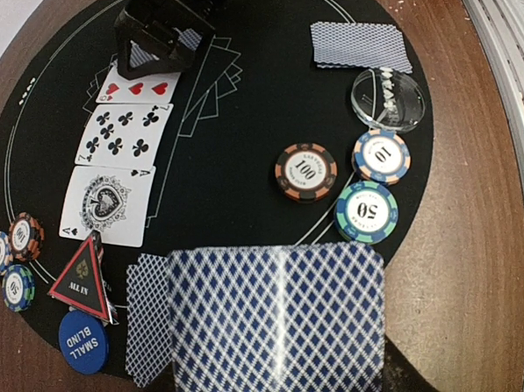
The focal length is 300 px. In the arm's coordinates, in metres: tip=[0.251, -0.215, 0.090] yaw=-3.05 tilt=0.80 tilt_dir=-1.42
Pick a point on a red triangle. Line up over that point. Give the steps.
Red triangle: at (89, 251)
Spot straight below the gripper: (290, 343)
Gap right in the picture ≈ -0.146 m
Gap up in the picture ≈ 0.039 m
Picture right, in the arm's axes = (cos(yaw), sin(yaw)) = (cos(-3.05), sin(-3.05)) = (-0.996, -0.091)
Picture up, in the arm's axes = (-sin(yaw), cos(yaw)) = (0.091, -0.996)
Move = gap right * picture right + gap up * picture up = -0.146 * (-0.996, -0.091) + 0.039 * (0.091, -0.996) = (0.149, -0.026) m
Goal = tip + move = (0.251, -0.215) + (0.149, -0.026) = (0.400, -0.241) m
Distance to move = sqrt(0.149^2 + (-0.026)^2) = 0.151 m
Lined up to begin with (within 0.02 m)? 0.151 >= 0.02, so no
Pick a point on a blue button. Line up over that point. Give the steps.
Blue button: at (82, 337)
Spot straight below the gripper: (290, 343)
Gap right in the picture ≈ -0.153 m
Gap up in the picture ≈ -0.025 m, after correcting for the viewing angle (in raw pixels, the point is above the landing spot)
Picture right, in the arm's axes = (cos(yaw), sin(yaw)) = (cos(-3.05), sin(-3.05)) = (-0.996, -0.091)
Picture up, in the arm's axes = (-sin(yaw), cos(yaw)) = (0.091, -0.996)
Move = gap right * picture right + gap up * picture up = -0.153 * (-0.996, -0.091) + (-0.025) * (0.091, -0.996) = (0.150, 0.039) m
Goal = tip + move = (0.251, -0.215) + (0.150, 0.039) = (0.401, -0.176) m
Distance to move = sqrt(0.150^2 + 0.039^2) = 0.155 m
Lined up to begin with (within 0.02 m)? 0.155 >= 0.02, so no
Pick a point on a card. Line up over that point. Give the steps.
Card: at (106, 199)
Spot straight below the gripper: (290, 343)
Gap right in the picture ≈ -0.145 m
Gap up in the picture ≈ 0.081 m
Picture right, in the arm's axes = (cos(yaw), sin(yaw)) = (cos(-3.05), sin(-3.05)) = (-0.996, -0.091)
Picture up, in the arm's axes = (-sin(yaw), cos(yaw)) = (0.091, -0.996)
Move = gap right * picture right + gap up * picture up = -0.145 * (-0.996, -0.091) + 0.081 * (0.091, -0.996) = (0.152, -0.067) m
Goal = tip + move = (0.251, -0.215) + (0.152, -0.067) = (0.403, -0.282) m
Distance to move = sqrt(0.152^2 + (-0.067)^2) = 0.166 m
Lined up to begin with (within 0.02 m)? 0.166 >= 0.02, so no
